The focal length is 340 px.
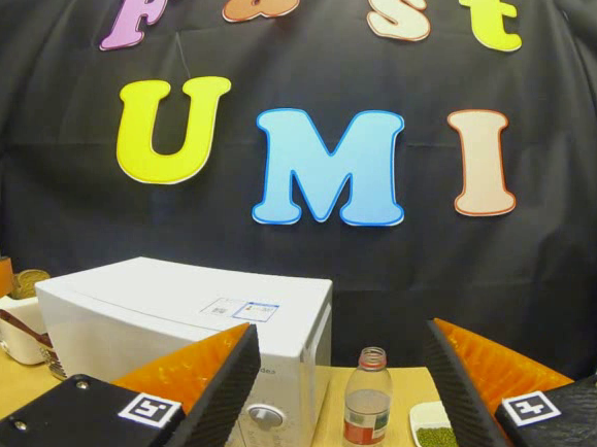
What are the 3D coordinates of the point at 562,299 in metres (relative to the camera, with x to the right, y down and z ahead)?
(0.666, 0.248, 0.637)

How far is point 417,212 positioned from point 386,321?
1.012 ft

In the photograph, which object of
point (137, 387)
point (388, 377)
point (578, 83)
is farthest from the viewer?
point (578, 83)

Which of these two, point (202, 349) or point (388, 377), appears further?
point (388, 377)

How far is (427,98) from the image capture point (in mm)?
728

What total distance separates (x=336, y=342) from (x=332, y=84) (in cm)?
73.0

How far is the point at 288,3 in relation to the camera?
784mm

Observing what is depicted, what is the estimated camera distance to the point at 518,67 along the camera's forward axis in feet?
2.227

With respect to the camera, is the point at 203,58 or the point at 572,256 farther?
the point at 203,58

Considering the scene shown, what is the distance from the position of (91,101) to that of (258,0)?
2.075 ft

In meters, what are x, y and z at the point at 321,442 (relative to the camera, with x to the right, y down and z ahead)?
(0.020, 0.404, 0.426)

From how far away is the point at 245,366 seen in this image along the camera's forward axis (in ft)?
0.423

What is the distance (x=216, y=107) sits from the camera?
31.40 inches

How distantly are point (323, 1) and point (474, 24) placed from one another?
0.463m

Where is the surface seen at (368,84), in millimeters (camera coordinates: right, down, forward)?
(170, -394, 750)

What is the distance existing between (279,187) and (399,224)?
0.297m

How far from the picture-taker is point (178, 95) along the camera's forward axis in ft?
2.664

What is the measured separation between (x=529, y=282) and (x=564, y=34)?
83.7 centimetres

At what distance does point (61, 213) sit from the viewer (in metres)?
0.830

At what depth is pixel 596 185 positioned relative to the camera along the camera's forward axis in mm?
564

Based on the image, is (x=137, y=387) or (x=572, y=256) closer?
(x=137, y=387)

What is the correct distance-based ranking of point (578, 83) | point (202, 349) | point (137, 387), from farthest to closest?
point (578, 83) > point (202, 349) > point (137, 387)

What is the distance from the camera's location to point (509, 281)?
0.687 m
